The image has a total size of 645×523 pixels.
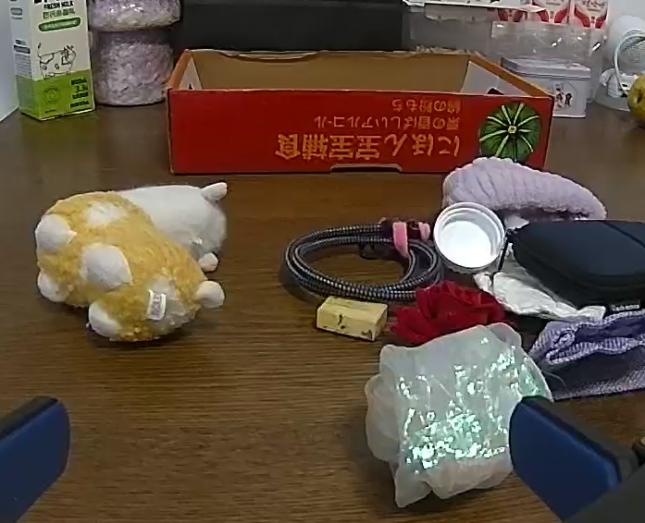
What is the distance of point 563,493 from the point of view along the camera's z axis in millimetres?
117

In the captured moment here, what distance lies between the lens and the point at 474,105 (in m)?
0.558

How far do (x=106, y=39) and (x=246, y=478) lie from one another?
2.124 ft

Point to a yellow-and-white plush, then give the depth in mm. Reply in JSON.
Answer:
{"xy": [132, 264], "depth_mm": 305}

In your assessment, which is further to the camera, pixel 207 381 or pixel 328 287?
pixel 328 287

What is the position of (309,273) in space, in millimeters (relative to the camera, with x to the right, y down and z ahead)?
(-7, 7, 364)

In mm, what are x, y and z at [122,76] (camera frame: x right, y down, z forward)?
(-236, -219, 773)

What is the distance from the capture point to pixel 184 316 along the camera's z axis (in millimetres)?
323

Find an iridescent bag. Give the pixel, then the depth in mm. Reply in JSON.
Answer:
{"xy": [442, 412], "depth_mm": 219}

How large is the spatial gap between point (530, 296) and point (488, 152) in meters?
0.253

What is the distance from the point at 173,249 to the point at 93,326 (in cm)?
5.4

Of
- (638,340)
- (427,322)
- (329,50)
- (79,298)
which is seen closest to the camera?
(638,340)

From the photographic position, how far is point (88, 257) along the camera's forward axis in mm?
309

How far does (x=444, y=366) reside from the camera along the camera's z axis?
0.756ft

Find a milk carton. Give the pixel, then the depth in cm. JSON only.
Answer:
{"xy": [51, 33], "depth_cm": 69.5}

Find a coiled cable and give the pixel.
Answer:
(359,260)

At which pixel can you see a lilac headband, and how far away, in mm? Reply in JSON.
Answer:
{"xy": [521, 190], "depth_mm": 420}

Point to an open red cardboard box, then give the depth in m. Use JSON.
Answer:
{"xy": [359, 144], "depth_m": 0.564}

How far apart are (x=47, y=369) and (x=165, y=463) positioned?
3.54 inches

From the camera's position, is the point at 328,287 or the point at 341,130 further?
the point at 341,130

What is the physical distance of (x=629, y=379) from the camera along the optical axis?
0.307 meters

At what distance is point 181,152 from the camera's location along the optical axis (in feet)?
1.802

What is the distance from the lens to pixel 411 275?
383 mm
